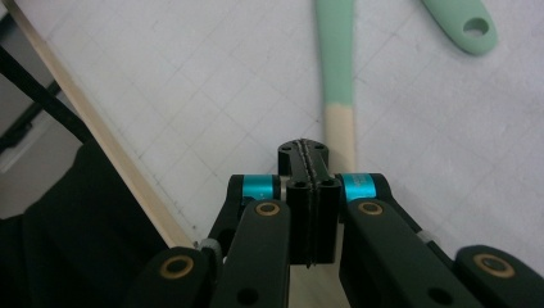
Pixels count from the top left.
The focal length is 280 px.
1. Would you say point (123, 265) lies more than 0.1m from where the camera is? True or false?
True
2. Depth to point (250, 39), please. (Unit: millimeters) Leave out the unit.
140
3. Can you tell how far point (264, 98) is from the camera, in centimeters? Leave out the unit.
13
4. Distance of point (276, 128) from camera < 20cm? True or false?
True
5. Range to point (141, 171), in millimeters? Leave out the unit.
141
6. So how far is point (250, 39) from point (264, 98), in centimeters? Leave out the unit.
3
